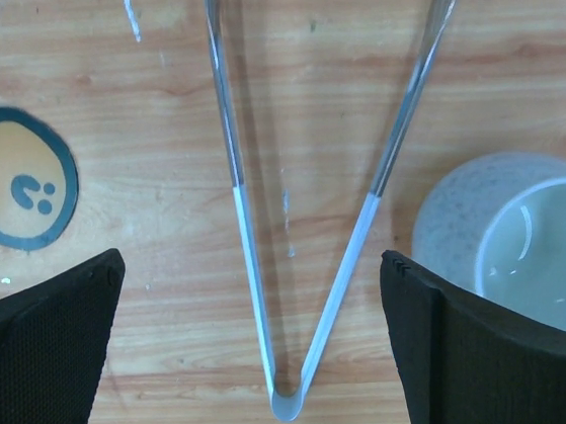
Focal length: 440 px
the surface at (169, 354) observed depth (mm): 283
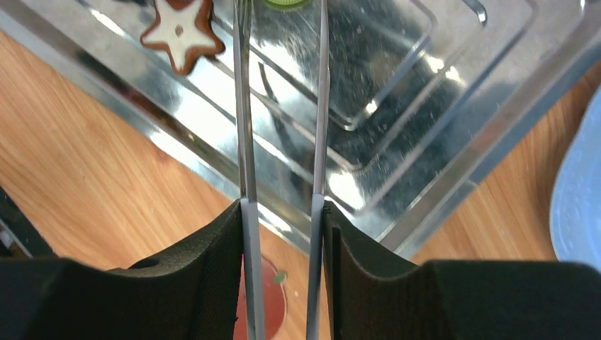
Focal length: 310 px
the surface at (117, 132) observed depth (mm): 208
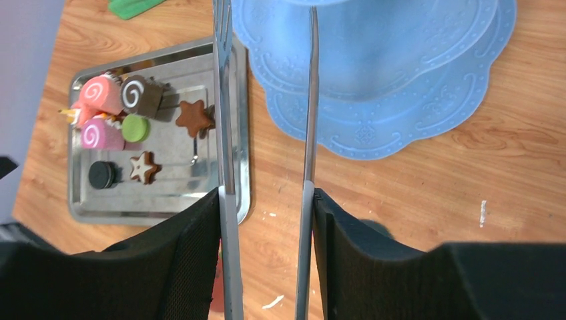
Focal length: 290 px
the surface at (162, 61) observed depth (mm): 429
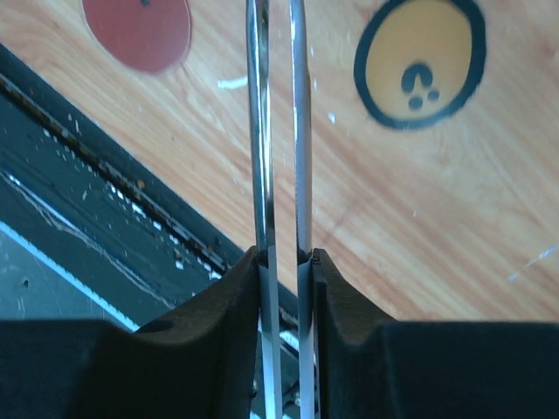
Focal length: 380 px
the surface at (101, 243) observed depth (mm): 366
